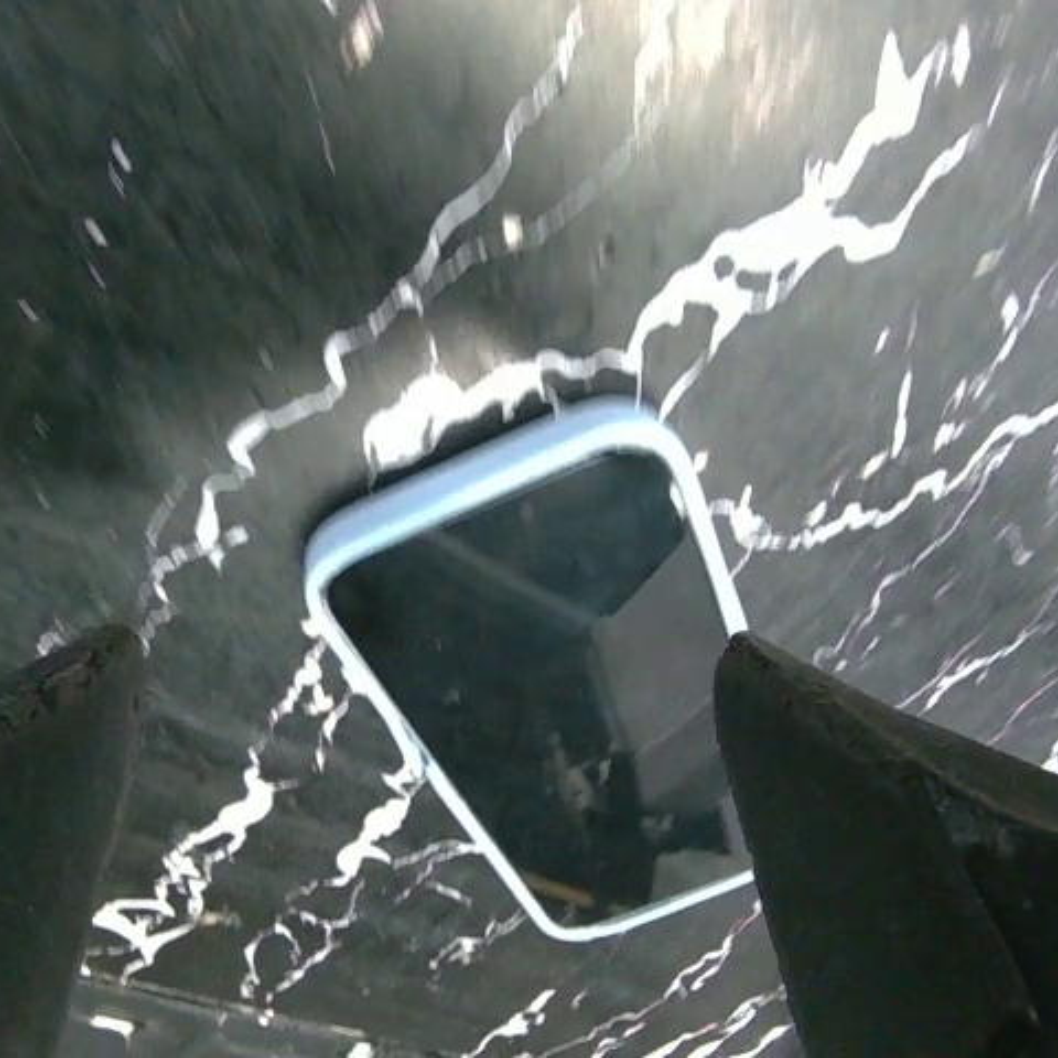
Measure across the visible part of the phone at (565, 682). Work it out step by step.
Real size ≈ 7.7 cm
Endpoints: (403, 748), (742, 611)
Size in pixels = √((742 - 403)² + (748 - 611)²) = 366 px
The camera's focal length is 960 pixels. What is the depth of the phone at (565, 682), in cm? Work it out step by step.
Depth = focal length · real size / size in pixels = 960 · 7.7 / 366 = 20.2 cm
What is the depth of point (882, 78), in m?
0.15
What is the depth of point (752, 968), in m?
0.30
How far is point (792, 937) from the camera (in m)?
0.12
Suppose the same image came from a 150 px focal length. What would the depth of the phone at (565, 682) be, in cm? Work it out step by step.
Depth = focal length · real size / size in pixels = 150 · 7.7 / 366 = 3.2 cm
